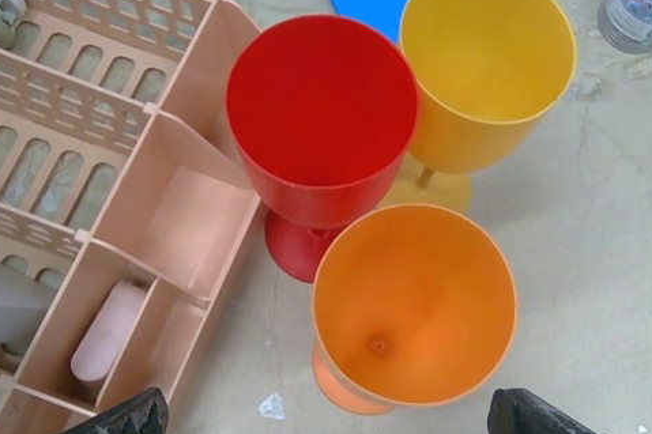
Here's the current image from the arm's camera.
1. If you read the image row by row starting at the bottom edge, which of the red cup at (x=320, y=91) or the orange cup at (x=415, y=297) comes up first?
the orange cup
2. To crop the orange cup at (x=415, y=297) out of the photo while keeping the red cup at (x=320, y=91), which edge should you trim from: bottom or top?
bottom
